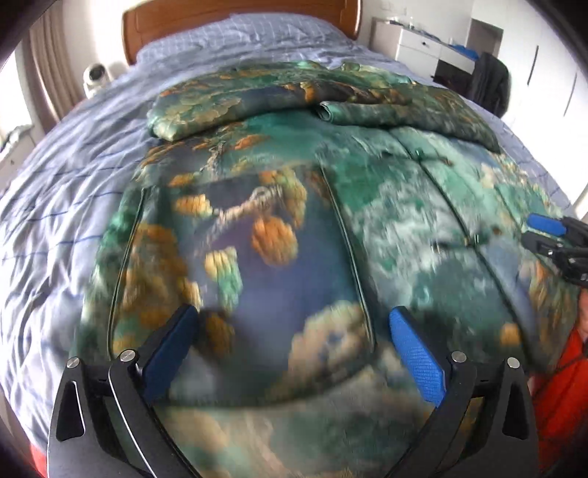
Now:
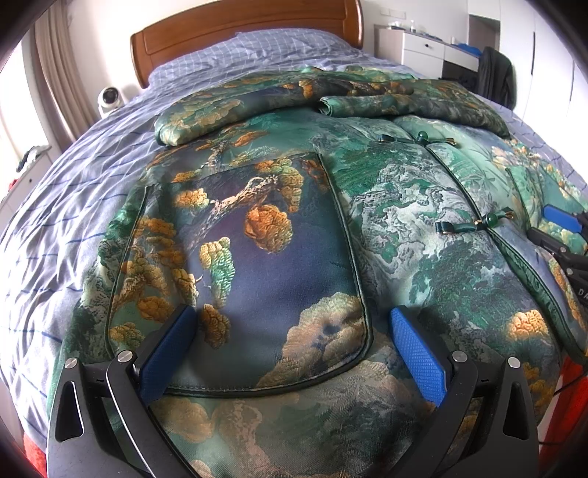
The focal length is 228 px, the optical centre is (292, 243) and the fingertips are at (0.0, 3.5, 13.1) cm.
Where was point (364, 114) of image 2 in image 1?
[363, 123]
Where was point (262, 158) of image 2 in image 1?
[264, 166]
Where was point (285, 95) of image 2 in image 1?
[287, 96]
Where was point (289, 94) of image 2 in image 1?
[290, 96]
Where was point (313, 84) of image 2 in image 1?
[315, 87]
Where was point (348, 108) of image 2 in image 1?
[349, 117]
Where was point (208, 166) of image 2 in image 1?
[208, 170]
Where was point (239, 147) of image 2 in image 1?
[240, 151]
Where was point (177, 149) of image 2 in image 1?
[172, 146]
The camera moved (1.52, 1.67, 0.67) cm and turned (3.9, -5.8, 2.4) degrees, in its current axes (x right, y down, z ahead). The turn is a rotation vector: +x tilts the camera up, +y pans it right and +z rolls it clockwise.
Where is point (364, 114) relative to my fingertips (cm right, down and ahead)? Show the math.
Match in image 1: (363, 123)
Lens distortion: too large to triangulate
Depth ≈ 18.9 cm
Right of the camera ≈ 7.0 cm
Down from the camera ≈ -12.6 cm
From the fingertips = (right, down, depth) - fingertips = (7.0, -12.6, 18.9) - (0.0, 3.5, 13.1) = (7.0, -16.1, 5.8) cm
Between the fingers? no
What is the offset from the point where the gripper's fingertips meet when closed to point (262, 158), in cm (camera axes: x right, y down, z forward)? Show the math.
Match in image 1: (264, 166)
Lens distortion: too large to triangulate
Depth ≈ 14.2 cm
Right of the camera ≈ -2.0 cm
Down from the camera ≈ -5.6 cm
From the fingertips = (right, down, depth) - fingertips = (-2.0, -5.6, 14.2) - (0.0, 3.5, 13.1) = (-2.0, -9.1, 1.1) cm
Between the fingers? no
